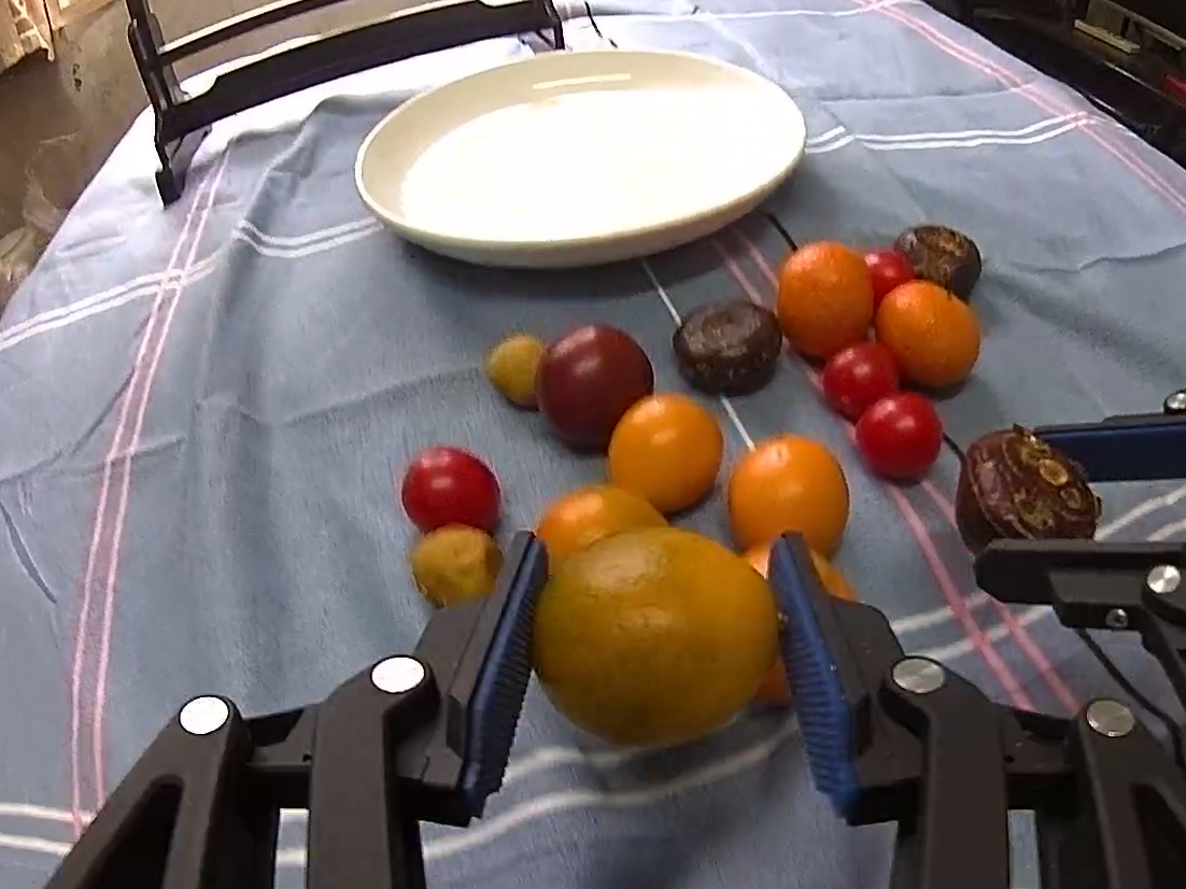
Counting objects from the left edge of the photo, would the dark wrinkled fruit at (728, 347) be counted before the red fruit at (447, 483)?

no

To widen the gap between the red fruit at (447, 483) and the dark wrinkled fruit at (728, 347) by moving only the red fruit at (447, 483), should it be shoved right or left in the image?

left

